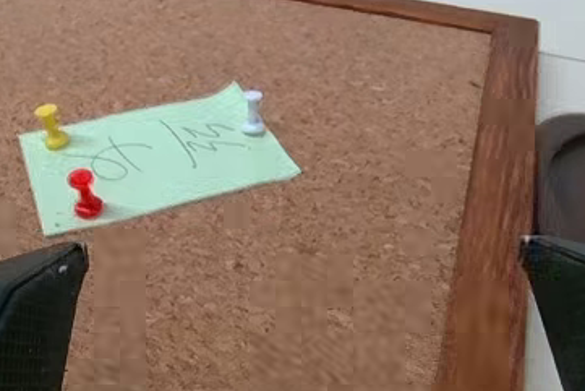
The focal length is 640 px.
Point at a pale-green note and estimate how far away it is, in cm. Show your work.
Location: (157, 158)
Opposite edges: (30, 187), (246, 135)
Span in the image = √((246 − 30)² + (187 − 135)²) = 222 px
Real span ≈ 6.8 cm
Depth = focal length × real span / span in the image = 640 × 6.8 / 222 = 19.6 cm
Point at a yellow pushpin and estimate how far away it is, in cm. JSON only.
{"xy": [46, 112], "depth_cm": 19.3}
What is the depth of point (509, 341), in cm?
14.3
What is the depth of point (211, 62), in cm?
24.1
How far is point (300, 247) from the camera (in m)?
0.165
